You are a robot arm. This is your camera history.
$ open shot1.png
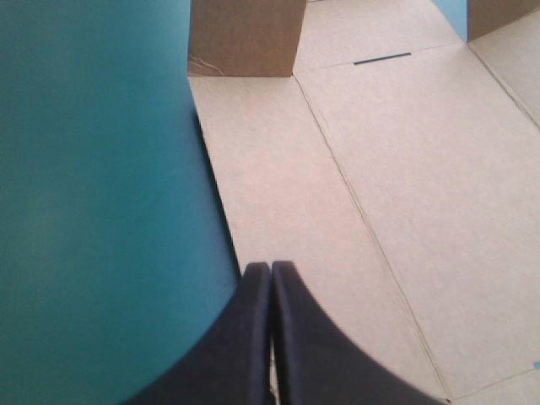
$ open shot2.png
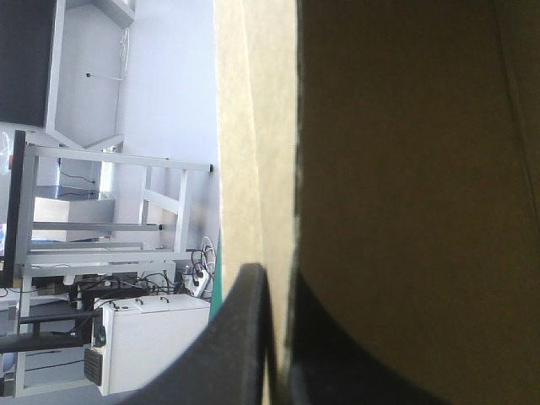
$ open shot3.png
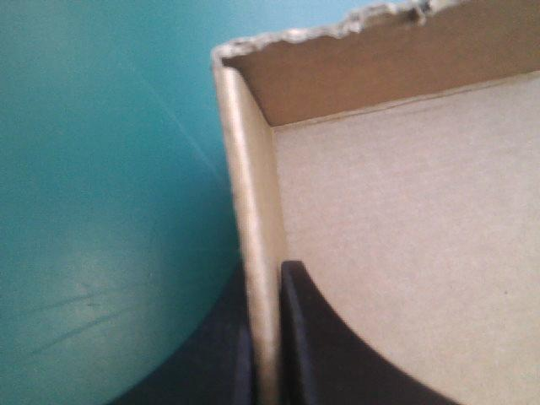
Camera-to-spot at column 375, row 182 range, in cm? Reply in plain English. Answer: It's 15.3 cm away.
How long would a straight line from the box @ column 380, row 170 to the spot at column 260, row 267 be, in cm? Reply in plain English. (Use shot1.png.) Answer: Best guess: 20.2 cm.
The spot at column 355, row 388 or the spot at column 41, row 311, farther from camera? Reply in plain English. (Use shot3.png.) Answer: The farther one is the spot at column 41, row 311.
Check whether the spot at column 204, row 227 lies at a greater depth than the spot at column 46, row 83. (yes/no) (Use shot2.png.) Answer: No
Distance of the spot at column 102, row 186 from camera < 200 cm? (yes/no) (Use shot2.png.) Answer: No
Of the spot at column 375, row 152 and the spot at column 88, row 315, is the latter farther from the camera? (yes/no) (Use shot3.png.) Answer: Yes
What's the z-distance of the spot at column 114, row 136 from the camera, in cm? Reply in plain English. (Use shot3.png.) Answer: 18.1 cm, roughly.
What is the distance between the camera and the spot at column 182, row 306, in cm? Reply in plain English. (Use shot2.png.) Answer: I'd say 235.9 cm.
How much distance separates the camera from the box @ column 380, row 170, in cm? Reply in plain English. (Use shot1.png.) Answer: It's roughly 29.3 cm from the lens.
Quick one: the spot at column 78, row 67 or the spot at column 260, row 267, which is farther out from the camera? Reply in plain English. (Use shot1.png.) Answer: It would be the spot at column 78, row 67.
